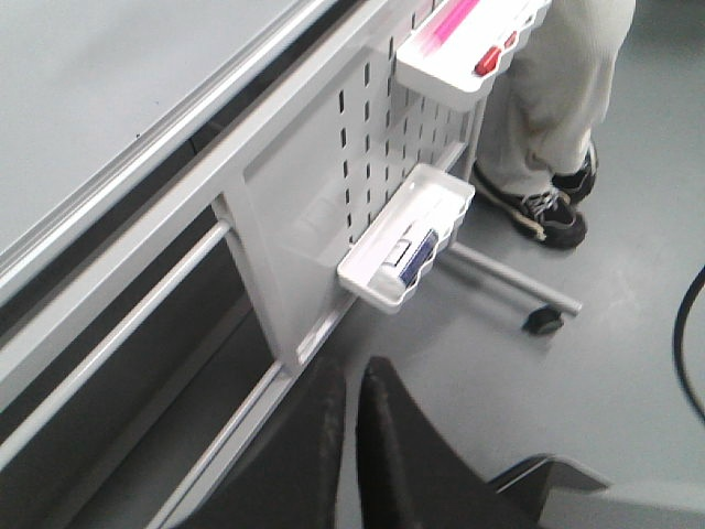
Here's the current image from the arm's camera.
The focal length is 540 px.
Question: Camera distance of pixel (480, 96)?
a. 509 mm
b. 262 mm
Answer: a

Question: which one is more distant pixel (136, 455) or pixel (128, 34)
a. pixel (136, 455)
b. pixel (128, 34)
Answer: a

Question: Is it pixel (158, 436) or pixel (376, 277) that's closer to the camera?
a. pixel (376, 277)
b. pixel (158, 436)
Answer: a

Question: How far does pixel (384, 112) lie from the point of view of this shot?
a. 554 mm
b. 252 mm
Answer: a

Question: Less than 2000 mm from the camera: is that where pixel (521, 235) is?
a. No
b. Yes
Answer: b

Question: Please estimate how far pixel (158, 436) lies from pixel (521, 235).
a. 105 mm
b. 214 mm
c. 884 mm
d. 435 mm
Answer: c

